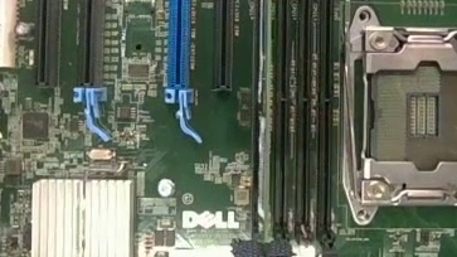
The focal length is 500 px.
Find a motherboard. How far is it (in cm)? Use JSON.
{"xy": [305, 25], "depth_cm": 23.4}
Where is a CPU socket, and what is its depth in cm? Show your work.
Pixel: (424, 120)
Opposite edges: (428, 28), (428, 204)
Span in pixels = 204 - 28 = 176 px
Physical span ≈ 8.3 cm
Distance from the camera = focal length * physical span / span in pixels = 500 * 8.3 / 176 = 23.6 cm
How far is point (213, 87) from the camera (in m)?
0.231
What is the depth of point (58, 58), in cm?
23.2
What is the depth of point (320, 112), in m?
0.233
